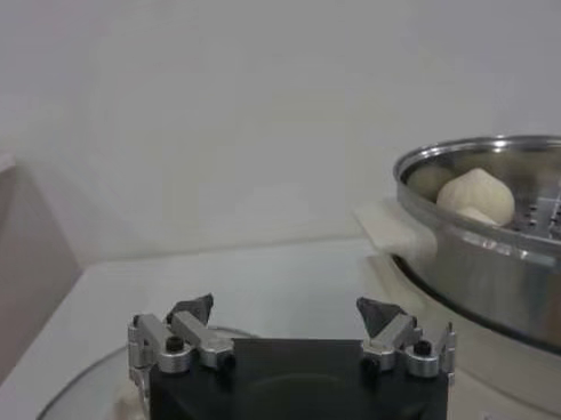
(1) I'd like the distance from the camera to the surface at (223, 53). I need it in centimetres.
Solution: It's about 55.3 centimetres away.
(2) Give a pixel on the steamer, and its distance along the optical axis in centimetres.
Solution: (522, 263), 22.4 centimetres
(3) For this image, determine the depth of the surface at (83, 271). I need it in centimetres.
Solution: 68.1 centimetres.
